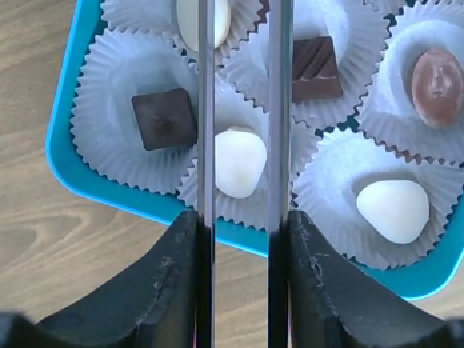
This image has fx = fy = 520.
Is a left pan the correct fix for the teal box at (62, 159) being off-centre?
yes
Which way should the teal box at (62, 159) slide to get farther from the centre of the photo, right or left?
left
